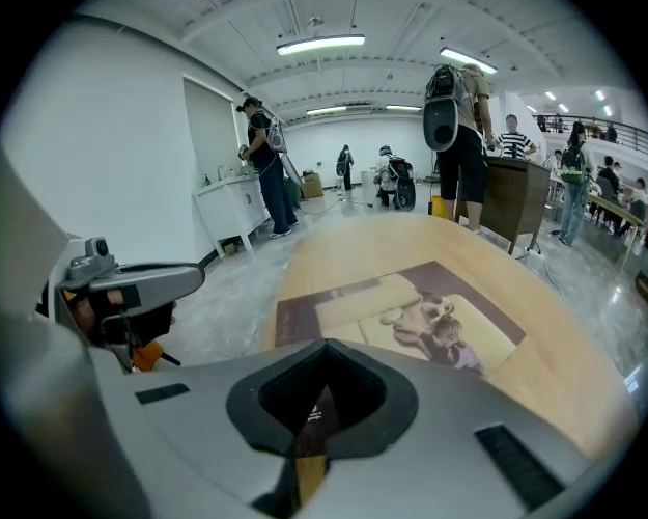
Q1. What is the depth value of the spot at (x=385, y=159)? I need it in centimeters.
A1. Approx. 194.7 cm.

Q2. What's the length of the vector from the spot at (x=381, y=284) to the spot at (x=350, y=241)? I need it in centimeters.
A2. Approx. 18.5 cm.

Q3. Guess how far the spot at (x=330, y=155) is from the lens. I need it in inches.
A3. Approx. 196.1 in.

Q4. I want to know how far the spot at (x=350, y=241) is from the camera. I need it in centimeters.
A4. Approx. 40.0 cm.

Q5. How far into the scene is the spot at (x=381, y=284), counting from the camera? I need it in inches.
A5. Approx. 9.4 in.

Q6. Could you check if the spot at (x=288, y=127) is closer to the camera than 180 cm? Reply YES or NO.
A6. NO.

